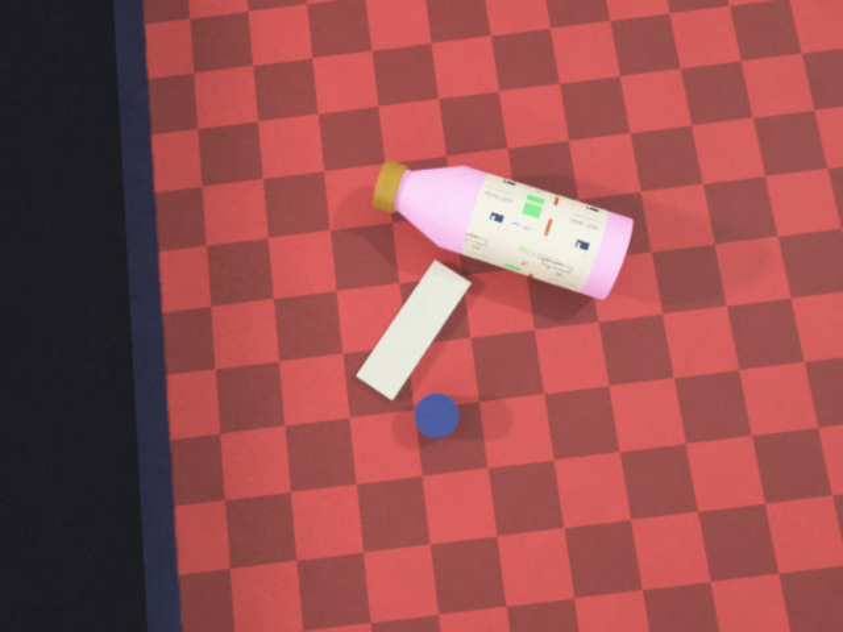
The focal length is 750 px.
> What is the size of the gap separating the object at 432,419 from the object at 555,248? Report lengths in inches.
3.3
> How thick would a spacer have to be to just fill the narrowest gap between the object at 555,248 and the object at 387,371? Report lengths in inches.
0.4
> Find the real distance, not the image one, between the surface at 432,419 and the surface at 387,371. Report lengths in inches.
1.7
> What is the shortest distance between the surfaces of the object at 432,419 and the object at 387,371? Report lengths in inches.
0.6
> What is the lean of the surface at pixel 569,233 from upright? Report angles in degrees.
86
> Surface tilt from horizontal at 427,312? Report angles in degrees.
0
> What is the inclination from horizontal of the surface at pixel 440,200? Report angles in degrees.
27
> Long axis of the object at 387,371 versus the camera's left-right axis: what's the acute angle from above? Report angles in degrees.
56
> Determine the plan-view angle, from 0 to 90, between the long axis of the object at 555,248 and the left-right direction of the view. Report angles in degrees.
19
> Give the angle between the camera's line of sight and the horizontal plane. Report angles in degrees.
80
